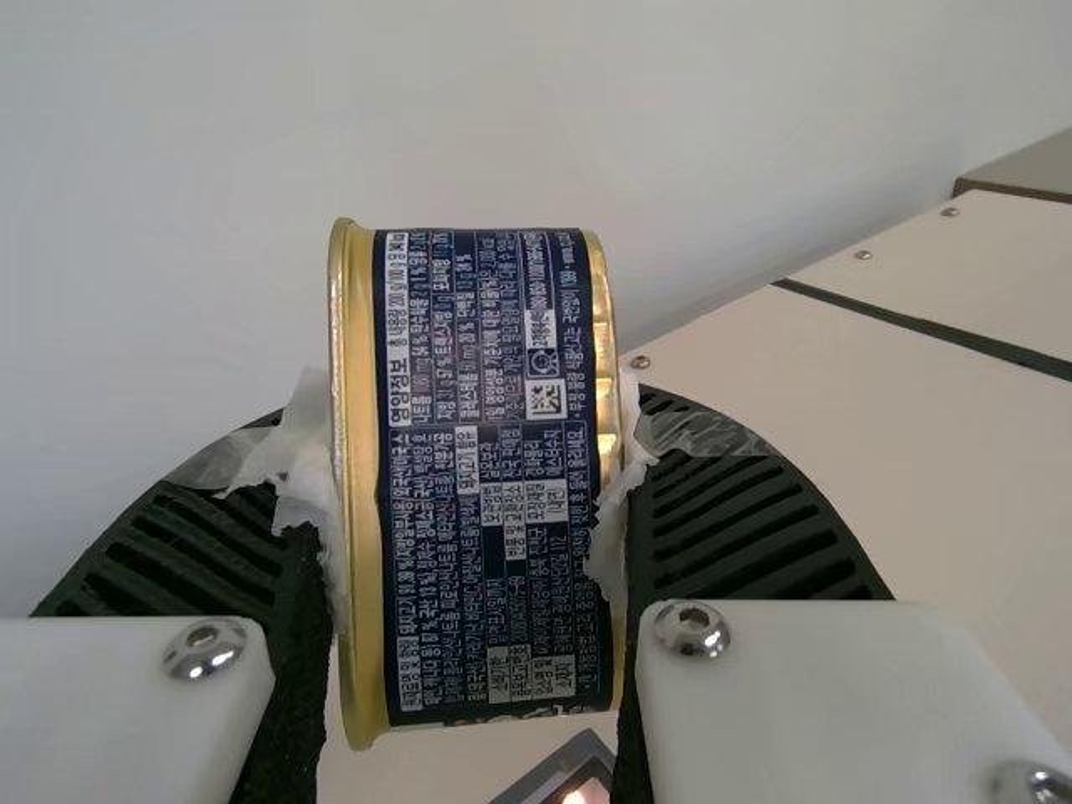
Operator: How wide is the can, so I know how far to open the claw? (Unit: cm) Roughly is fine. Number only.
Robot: 4
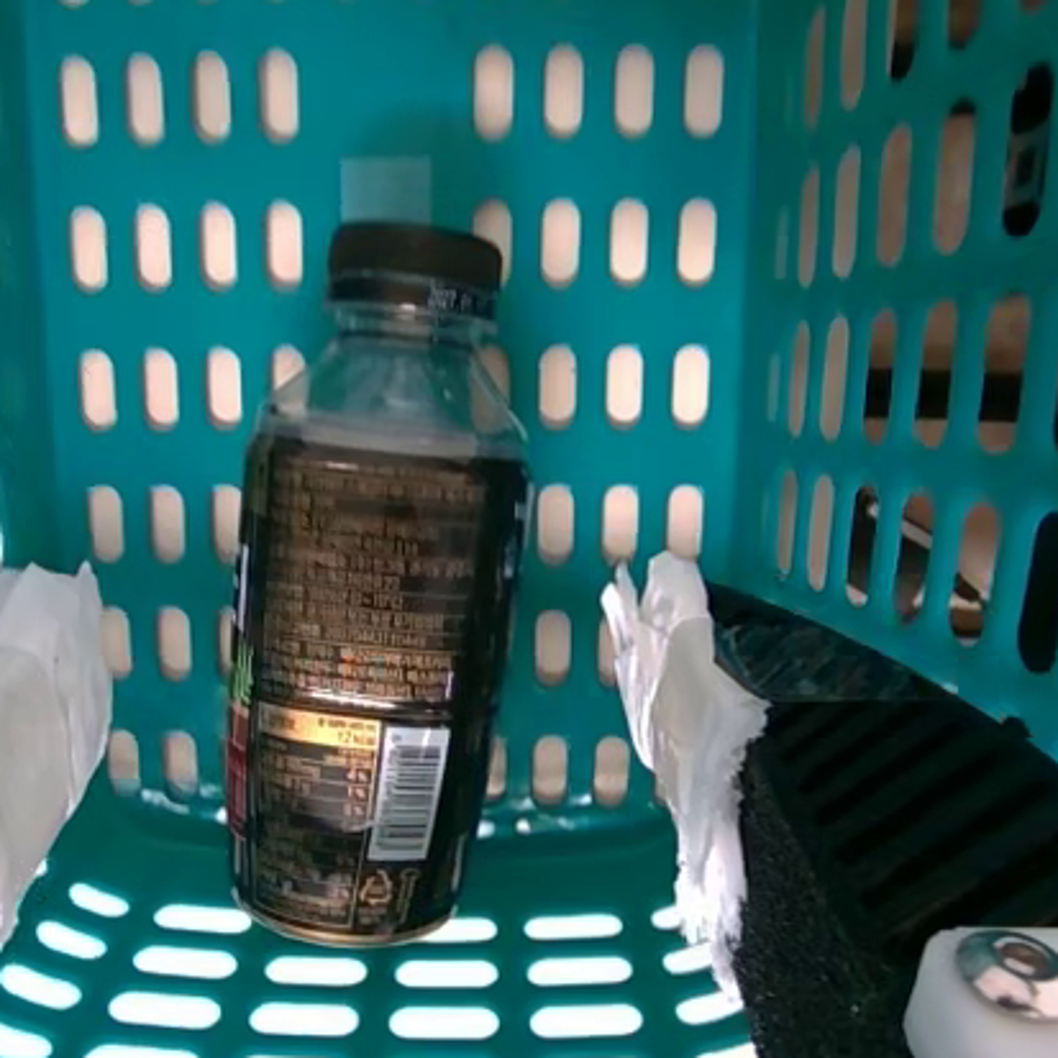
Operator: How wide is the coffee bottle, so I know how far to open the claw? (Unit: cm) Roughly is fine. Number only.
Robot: 6
